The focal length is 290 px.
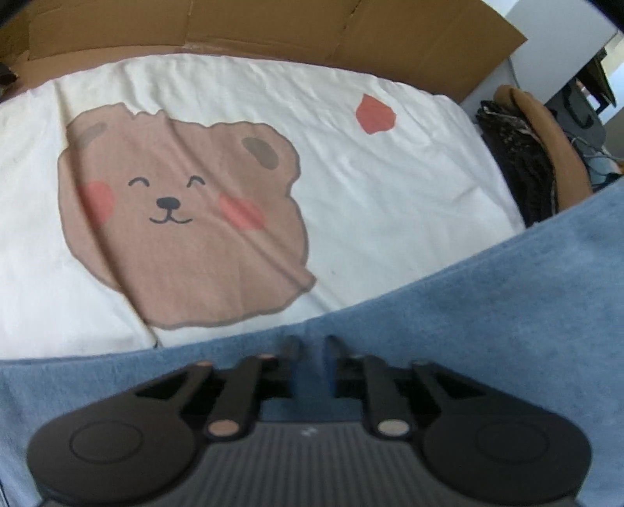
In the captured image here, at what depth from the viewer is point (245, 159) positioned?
212mm

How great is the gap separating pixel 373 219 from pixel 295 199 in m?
0.067

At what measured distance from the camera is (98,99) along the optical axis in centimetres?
18.3

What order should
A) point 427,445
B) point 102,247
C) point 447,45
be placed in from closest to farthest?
point 427,445, point 102,247, point 447,45

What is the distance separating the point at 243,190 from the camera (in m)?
0.200

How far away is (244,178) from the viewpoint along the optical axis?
205 millimetres

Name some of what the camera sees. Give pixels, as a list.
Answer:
- blue terry-cloth garment [487, 312]

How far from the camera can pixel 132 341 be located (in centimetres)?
13.7

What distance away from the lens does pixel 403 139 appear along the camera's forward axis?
0.996 ft

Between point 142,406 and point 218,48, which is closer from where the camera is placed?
point 142,406

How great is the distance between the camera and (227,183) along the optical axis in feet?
0.650

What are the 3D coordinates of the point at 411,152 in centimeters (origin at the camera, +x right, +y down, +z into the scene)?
(11.6, -13.3, 29.8)

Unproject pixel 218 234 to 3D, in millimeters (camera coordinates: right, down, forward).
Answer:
(-60, -22, 182)

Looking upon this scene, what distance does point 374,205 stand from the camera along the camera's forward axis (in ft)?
0.788

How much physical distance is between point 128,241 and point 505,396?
204 mm

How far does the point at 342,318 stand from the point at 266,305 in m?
0.055

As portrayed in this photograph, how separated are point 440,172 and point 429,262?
136mm

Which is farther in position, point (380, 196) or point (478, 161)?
point (478, 161)
